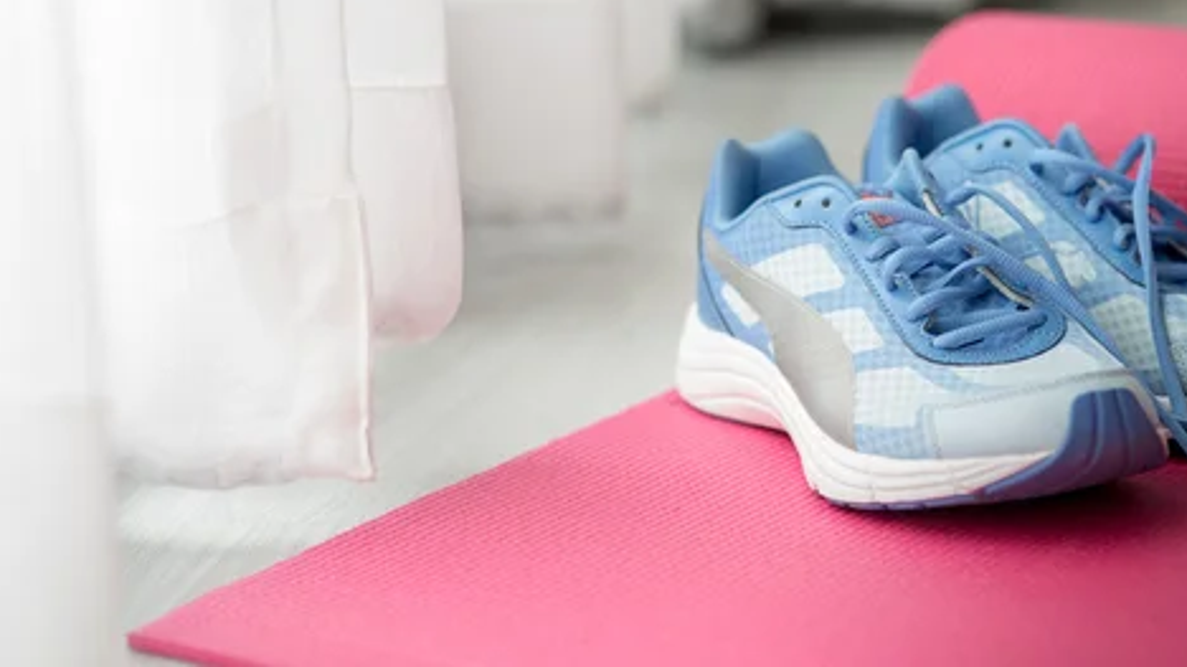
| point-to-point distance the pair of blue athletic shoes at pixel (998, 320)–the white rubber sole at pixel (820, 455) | 0.09m. |
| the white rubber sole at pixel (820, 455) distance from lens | 1.27m. |
